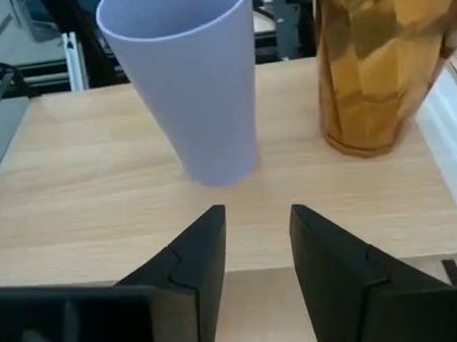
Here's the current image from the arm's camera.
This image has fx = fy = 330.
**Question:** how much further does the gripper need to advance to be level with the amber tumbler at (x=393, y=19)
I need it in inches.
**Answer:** That'd be 2.8 inches.

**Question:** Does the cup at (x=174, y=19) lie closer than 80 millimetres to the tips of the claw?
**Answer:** no

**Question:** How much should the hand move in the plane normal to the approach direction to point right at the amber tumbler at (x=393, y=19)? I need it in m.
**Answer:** To center the amber tumbler at (x=393, y=19) on the tool axis, the gripper moves 0.065 metres to the right and 0.064 metres up.

